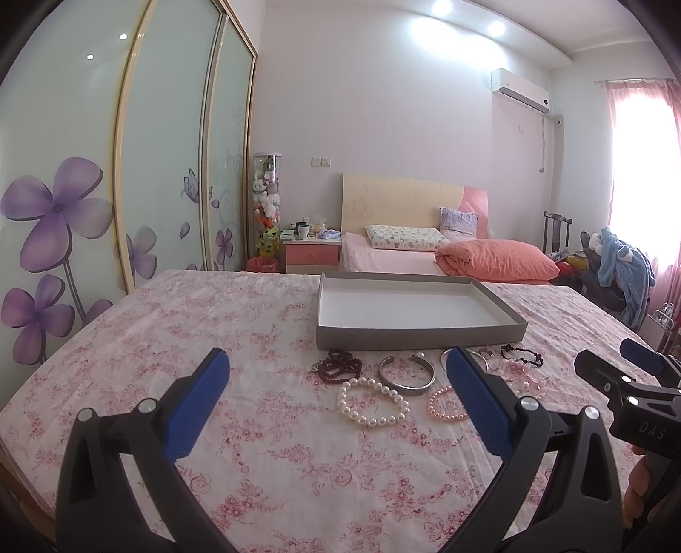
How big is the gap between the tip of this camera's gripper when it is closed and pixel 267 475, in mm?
135

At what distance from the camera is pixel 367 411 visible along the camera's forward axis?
231 mm

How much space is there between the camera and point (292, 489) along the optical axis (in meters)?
0.147

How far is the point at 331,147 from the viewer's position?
2145 mm

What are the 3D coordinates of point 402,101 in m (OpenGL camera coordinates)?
(0.586, 1.650, -2.003)

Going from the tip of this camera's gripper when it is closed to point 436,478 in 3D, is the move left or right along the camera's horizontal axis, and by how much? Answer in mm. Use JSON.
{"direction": "right", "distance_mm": 79}

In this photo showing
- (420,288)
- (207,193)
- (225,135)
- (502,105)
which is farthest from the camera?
(502,105)

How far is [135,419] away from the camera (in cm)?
5.2

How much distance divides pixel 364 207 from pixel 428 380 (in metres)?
2.125

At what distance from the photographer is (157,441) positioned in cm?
4.7

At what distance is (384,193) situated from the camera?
88.02 inches

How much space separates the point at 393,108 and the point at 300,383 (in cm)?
250.0

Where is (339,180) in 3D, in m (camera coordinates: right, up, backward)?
(-0.004, 0.880, -2.251)

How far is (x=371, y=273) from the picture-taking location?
511 mm

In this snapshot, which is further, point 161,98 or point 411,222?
point 411,222

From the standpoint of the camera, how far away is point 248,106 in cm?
189.7

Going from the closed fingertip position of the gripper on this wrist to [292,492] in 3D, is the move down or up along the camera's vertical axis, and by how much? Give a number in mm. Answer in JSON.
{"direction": "down", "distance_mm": 126}

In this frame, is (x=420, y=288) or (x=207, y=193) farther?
(x=207, y=193)

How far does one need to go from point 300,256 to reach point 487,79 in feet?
9.075

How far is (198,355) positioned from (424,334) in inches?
11.40

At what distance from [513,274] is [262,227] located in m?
1.917

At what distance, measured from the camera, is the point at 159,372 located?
0.242 m

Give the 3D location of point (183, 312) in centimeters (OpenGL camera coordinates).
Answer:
(-26.2, -5.8, -38.1)

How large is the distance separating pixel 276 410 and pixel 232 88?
2157 millimetres

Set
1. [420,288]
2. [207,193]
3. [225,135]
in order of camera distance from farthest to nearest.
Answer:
[225,135] > [207,193] > [420,288]

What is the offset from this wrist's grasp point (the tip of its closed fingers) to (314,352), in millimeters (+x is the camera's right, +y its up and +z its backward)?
(-32, -59, -191)

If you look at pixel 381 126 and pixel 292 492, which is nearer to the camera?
pixel 292 492
